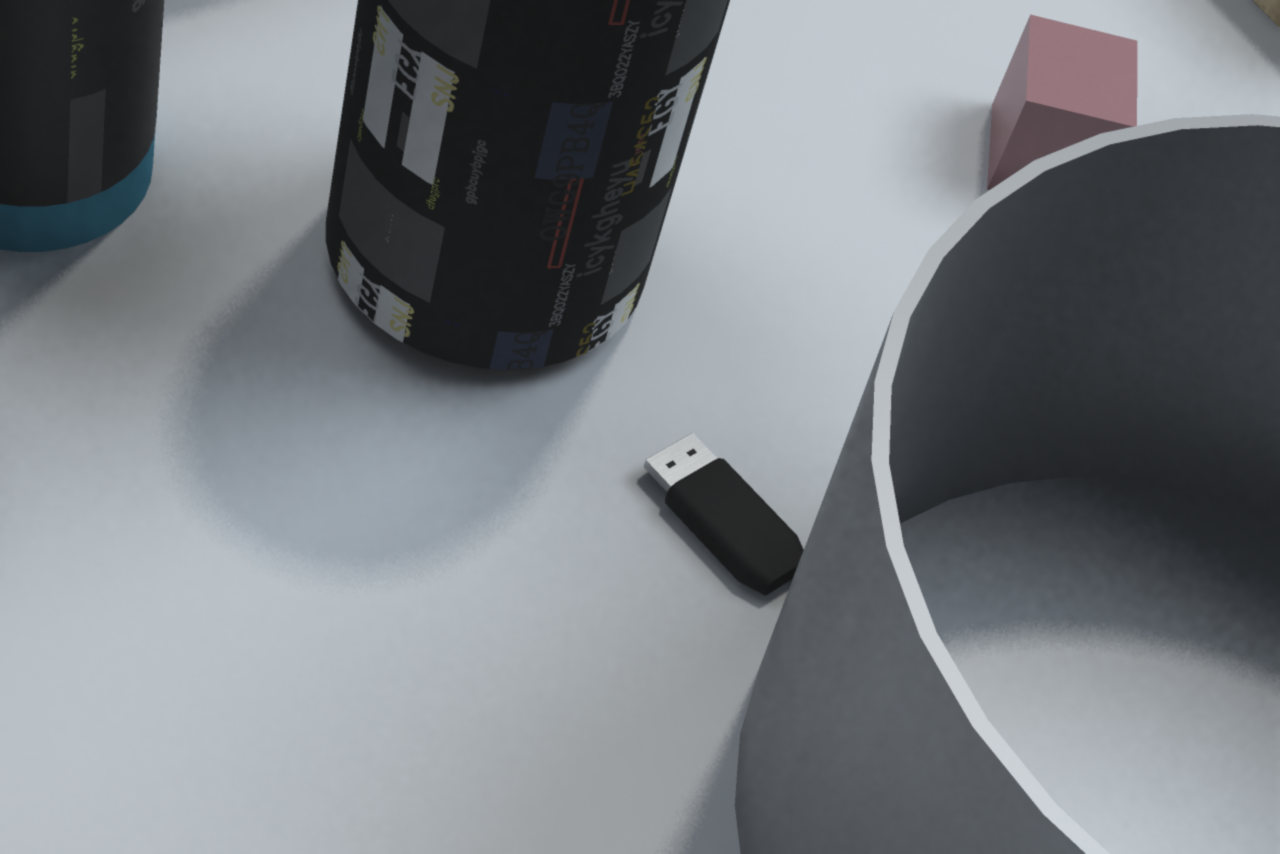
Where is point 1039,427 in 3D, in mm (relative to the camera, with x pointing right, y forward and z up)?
(88, 553, 0)

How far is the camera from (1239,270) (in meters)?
0.522

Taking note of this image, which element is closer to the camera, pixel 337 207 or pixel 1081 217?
pixel 1081 217

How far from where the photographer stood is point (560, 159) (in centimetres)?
50.5

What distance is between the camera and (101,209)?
1.831ft

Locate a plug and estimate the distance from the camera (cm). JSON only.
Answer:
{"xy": [726, 515], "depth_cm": 54.2}

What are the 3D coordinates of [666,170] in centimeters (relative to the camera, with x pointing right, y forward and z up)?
(0.6, 53.0, 5.4)

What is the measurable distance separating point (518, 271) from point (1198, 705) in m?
0.173

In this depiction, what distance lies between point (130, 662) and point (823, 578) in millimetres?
146

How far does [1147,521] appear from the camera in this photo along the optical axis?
0.569 metres

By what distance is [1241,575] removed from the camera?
564mm

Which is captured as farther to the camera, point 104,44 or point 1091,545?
point 1091,545

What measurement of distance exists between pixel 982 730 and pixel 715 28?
0.176 m

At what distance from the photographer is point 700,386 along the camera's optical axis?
573mm

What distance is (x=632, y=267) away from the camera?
551 millimetres

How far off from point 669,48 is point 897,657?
14.4 cm

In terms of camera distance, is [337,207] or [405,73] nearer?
[405,73]

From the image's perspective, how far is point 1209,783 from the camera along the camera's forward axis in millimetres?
527
